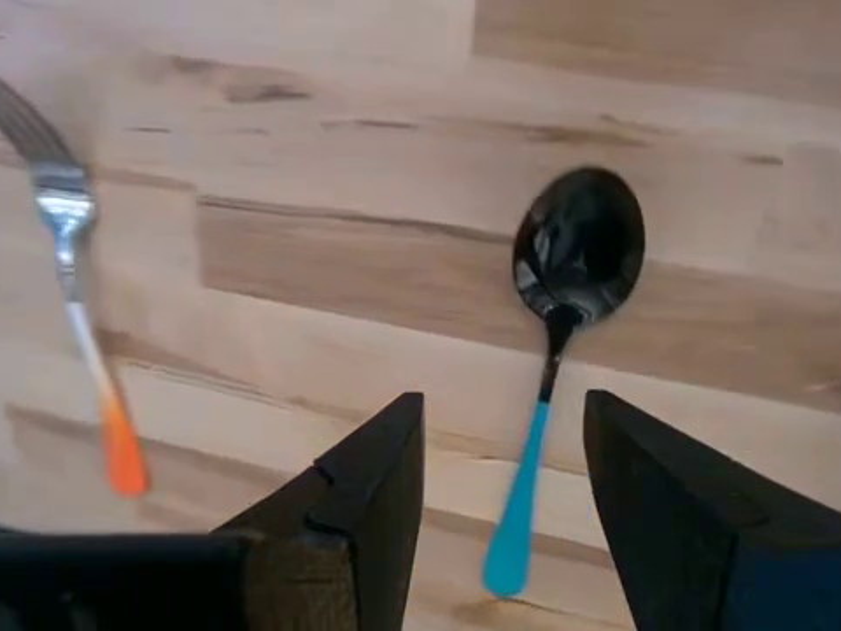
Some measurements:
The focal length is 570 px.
**To drag the fork at (58, 177) away from the centre of the photo, which way should it be pulled, left or right?
(1) left
(2) right**
1

**From the camera's perspective, if the gripper moves sideways to knock the fork at (58, 177) aside, is the gripper side farthest from the fork at (58, 177) its right or left?
(1) right
(2) left**
1

**If the items were listed from top to bottom as they appear in the image, would the teal handle at (507, 554) come after the spoon at (580, 235)?
(1) no
(2) yes**
2

